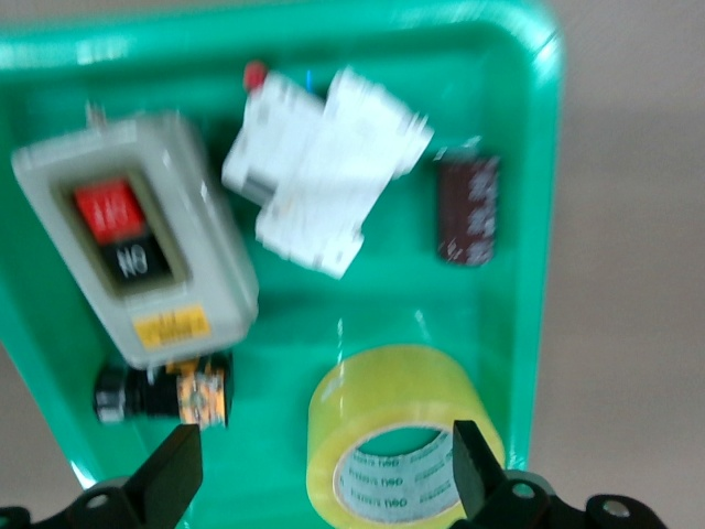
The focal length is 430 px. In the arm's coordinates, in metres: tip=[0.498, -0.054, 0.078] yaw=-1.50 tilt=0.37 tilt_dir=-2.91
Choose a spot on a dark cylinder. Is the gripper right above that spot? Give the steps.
Dark cylinder: at (467, 211)
Spot straight below the gripper: (327, 313)
Error right in the image ≈ 0.067 m
Error up in the image ≈ 0.065 m
Image right, in the arm's axes = (cos(yaw), sin(yaw)) = (cos(-1.50), sin(-1.50)) = (0.071, -0.997)
Image up, in the arm's axes = (-sin(yaw), cos(yaw)) = (0.997, 0.071)
Move = error right × image right + error up × image up = 0.067 × (0.071, -0.997) + 0.065 × (0.997, 0.071) = (0.070, -0.062) m
Goal = tip + move = (0.498, -0.054) + (0.070, -0.062) = (0.568, -0.116) m
Length of the move = √(0.070² + (-0.062)²) = 0.094 m
Lined up (within 0.02 m)? 0.094 ≥ 0.02, so no
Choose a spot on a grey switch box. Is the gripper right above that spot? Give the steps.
Grey switch box: at (138, 237)
Spot straight below the gripper: (327, 313)
Error right in the image ≈ -0.069 m
Error up in the image ≈ 0.069 m
Image right, in the arm's axes = (cos(yaw), sin(yaw)) = (cos(-1.50), sin(-1.50)) = (0.071, -0.997)
Image up, in the arm's axes = (-sin(yaw), cos(yaw)) = (0.997, 0.071)
Move = error right × image right + error up × image up = -0.069 × (0.071, -0.997) + 0.069 × (0.997, 0.071) = (0.064, 0.074) m
Goal = tip + move = (0.498, -0.054) + (0.064, 0.074) = (0.562, 0.020) m
Length of the move = √(0.064² + 0.074²) = 0.098 m
Lined up (within 0.02 m)? 0.098 ≥ 0.02, so no
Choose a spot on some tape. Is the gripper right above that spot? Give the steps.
Tape: at (401, 442)
Spot straight below the gripper: (327, 313)
Error right in the image ≈ 0.046 m
Error up in the image ≈ -0.106 m
Image right, in the arm's axes = (cos(yaw), sin(yaw)) = (cos(-1.50), sin(-1.50)) = (0.071, -0.997)
Image up, in the arm's axes = (-sin(yaw), cos(yaw)) = (0.997, 0.071)
Move = error right × image right + error up × image up = 0.046 × (0.071, -0.997) + (-0.106) × (0.997, 0.071) = (-0.102, -0.053) m
Goal = tip + move = (0.498, -0.054) + (-0.102, -0.053) = (0.396, -0.107) m
Length of the move = √((-0.102)² + (-0.053)²) = 0.115 m
Lined up (within 0.02 m)? 0.115 ≥ 0.02, so no
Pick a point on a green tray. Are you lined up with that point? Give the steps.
Green tray: at (441, 320)
Spot straight below the gripper: (327, 313)
Error right in the image ≈ 0.066 m
Error up in the image ≈ -0.010 m
Image right, in the arm's axes = (cos(yaw), sin(yaw)) = (cos(-1.50), sin(-1.50)) = (0.071, -0.997)
Image up, in the arm's axes = (-sin(yaw), cos(yaw)) = (0.997, 0.071)
Move = error right × image right + error up × image up = 0.066 × (0.071, -0.997) + (-0.010) × (0.997, 0.071) = (-0.005, -0.067) m
Goal = tip + move = (0.498, -0.054) + (-0.005, -0.067) = (0.493, -0.121) m
Length of the move = √((-0.005)² + (-0.067)²) = 0.067 m
Lined up (within 0.02 m)? 0.067 ≥ 0.02, so no
